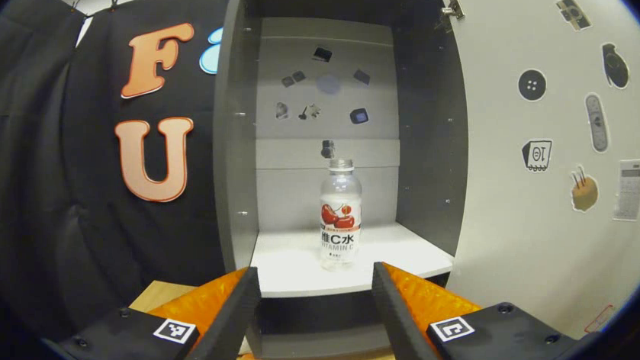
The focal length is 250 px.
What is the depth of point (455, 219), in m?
0.38
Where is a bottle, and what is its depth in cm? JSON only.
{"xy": [340, 217], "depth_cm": 35.5}
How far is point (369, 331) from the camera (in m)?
0.41
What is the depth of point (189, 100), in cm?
73.1
